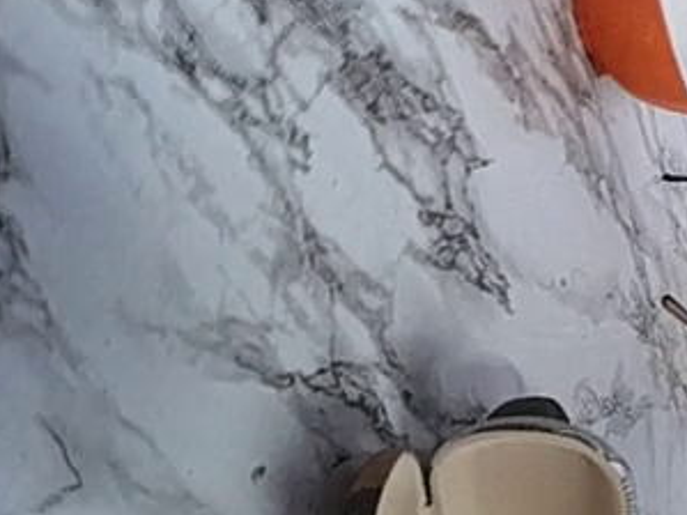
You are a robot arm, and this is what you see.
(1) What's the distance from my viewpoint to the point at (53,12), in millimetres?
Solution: Approximately 151 millimetres
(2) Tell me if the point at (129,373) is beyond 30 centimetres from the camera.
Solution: No
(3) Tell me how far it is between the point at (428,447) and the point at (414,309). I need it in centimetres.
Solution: Approximately 4.4 centimetres
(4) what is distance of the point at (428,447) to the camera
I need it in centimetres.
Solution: Approximately 24.3 centimetres
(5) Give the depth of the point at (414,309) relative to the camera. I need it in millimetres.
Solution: Approximately 243 millimetres
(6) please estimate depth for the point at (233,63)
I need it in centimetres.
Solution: Approximately 19.1 centimetres
